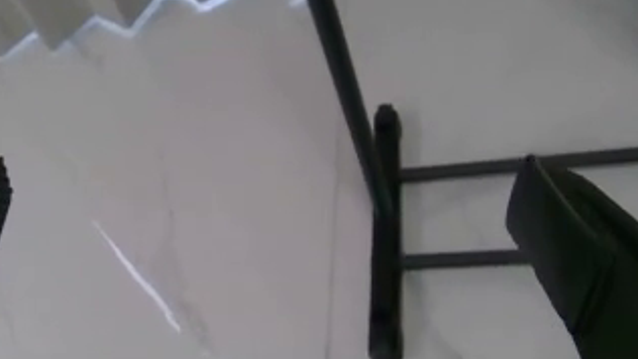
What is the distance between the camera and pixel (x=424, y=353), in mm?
827 millimeters
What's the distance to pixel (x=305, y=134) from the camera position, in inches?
42.7 inches
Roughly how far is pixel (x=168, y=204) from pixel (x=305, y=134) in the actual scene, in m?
0.252 meters
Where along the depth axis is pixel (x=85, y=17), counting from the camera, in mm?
1378 millimeters
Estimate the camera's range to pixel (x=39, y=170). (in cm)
117.9 centimeters
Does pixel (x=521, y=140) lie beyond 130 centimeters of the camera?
no
